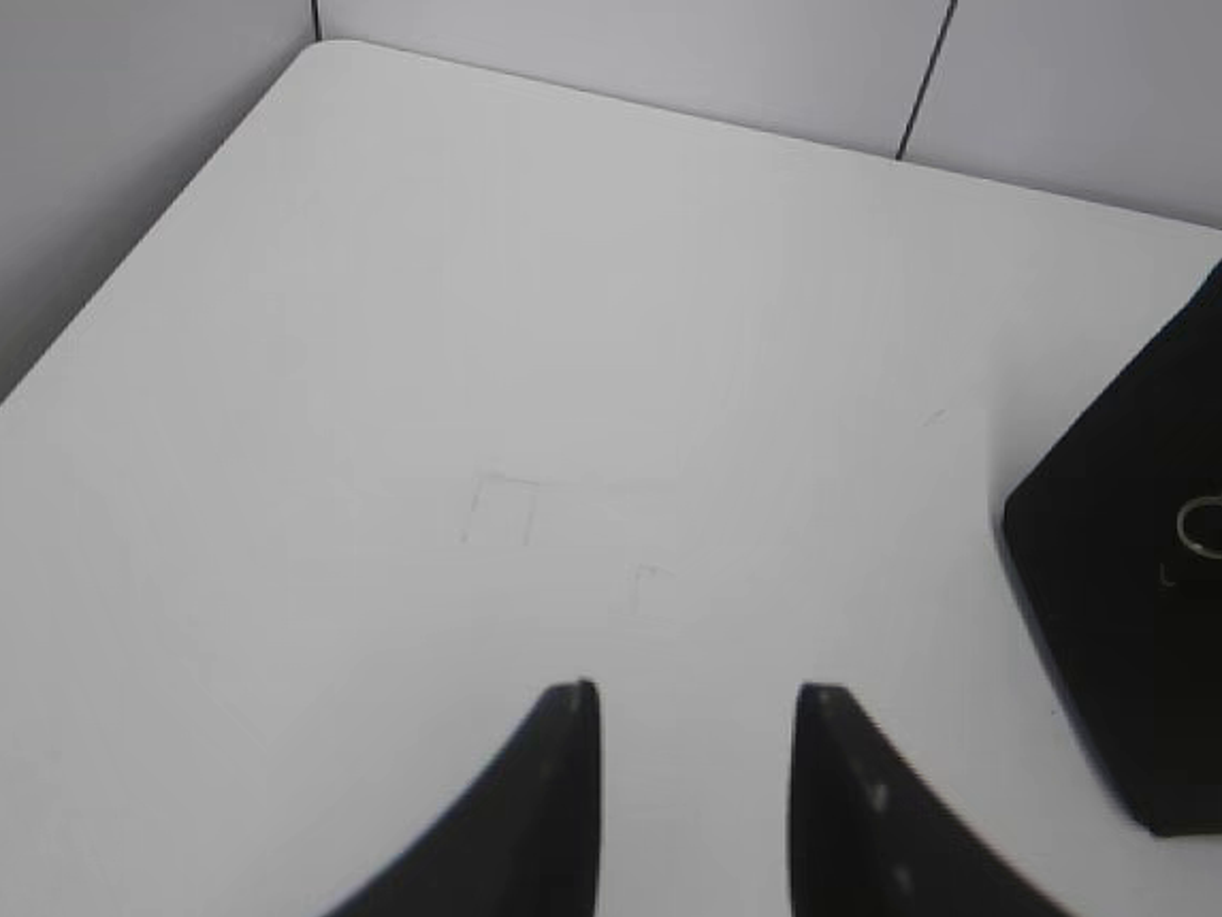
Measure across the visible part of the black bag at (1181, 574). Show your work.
Real size ≈ 19.1 cm
Endpoints: (1181, 312), (1181, 832)
Apparent size = 832 - 312 = 520 px
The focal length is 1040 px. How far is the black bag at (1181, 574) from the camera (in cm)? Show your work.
Depth = focal length * real size / apparent size = 1040 * 19.1 / 520 = 38.2 cm
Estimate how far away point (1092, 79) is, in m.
0.653
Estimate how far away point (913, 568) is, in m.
0.472
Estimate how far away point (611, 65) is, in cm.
71.0
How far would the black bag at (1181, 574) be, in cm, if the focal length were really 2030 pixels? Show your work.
Depth = focal length * real size / apparent size = 2030 * 19.1 / 520 = 74.6 cm
